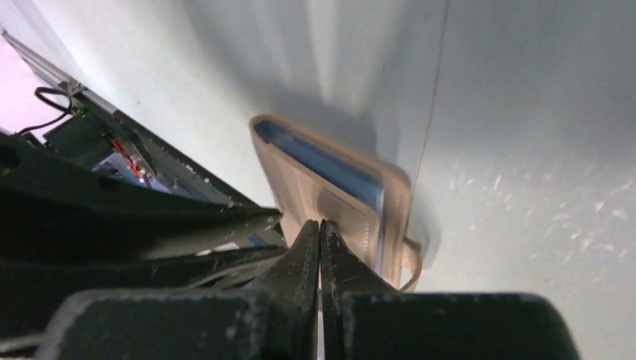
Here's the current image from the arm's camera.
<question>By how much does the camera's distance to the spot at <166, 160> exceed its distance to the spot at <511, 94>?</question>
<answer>0.290 m</answer>
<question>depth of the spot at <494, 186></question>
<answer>0.103 m</answer>
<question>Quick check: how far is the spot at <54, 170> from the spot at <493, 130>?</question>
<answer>0.136 m</answer>
